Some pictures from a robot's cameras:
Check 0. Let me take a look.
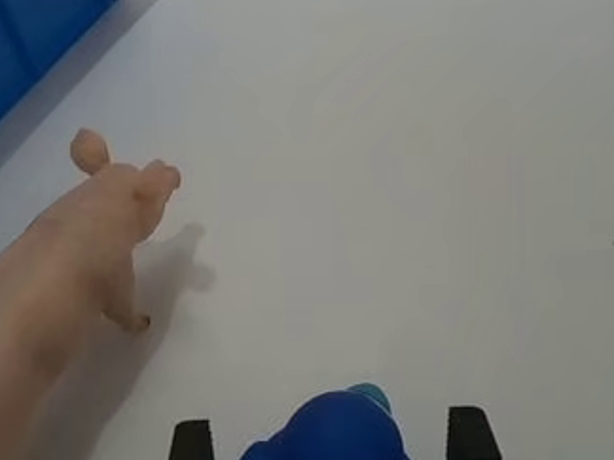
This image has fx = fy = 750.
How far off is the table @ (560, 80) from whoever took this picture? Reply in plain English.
Depth: 27.2 centimetres.
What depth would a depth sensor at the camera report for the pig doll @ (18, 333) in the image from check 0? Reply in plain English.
Depth: 16.3 centimetres.
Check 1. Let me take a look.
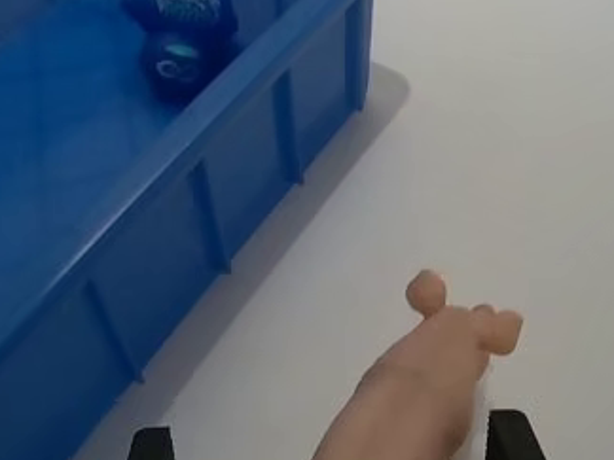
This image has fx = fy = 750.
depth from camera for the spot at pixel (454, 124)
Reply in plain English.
Approximately 29.6 centimetres.
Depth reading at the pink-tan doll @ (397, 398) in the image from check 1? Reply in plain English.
About 16.8 centimetres from the camera.
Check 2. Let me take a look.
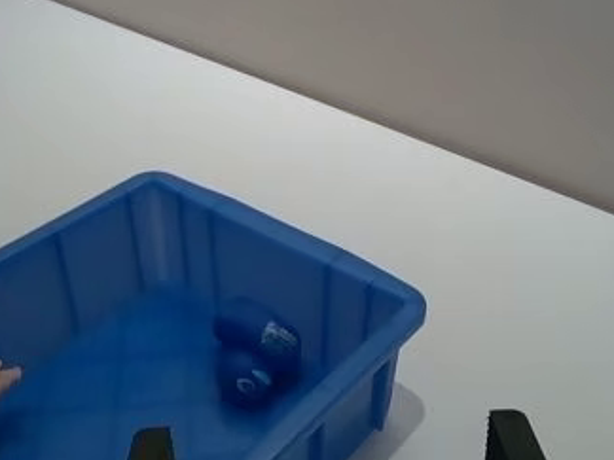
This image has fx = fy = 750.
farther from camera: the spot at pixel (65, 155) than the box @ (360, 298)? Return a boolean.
True
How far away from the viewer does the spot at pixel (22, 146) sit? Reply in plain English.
56.9 centimetres.
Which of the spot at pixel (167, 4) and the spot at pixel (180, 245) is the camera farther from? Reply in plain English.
That's the spot at pixel (167, 4).
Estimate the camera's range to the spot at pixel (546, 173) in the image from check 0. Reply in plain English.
24.6 centimetres, roughly.
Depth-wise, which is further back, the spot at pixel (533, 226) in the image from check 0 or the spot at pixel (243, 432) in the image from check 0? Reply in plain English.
The spot at pixel (533, 226) in the image from check 0 is further away.
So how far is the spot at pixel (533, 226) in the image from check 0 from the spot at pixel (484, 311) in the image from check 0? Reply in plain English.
Around 3.6 centimetres.
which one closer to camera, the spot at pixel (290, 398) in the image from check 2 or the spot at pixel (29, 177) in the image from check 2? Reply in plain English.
The spot at pixel (290, 398) in the image from check 2, it seems.
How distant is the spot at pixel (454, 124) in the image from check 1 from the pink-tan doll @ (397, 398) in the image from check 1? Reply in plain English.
~15.6 centimetres
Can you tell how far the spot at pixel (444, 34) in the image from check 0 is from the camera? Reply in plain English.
The depth is 28.9 centimetres.
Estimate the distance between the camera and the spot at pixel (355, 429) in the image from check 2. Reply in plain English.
33.3 centimetres or so.
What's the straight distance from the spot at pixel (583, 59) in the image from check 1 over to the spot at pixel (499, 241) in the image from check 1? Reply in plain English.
Just about 11.2 centimetres.
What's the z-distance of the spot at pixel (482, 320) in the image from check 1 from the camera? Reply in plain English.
Its depth is about 18.7 centimetres.
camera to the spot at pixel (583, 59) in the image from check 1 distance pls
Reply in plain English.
Around 32.0 centimetres.
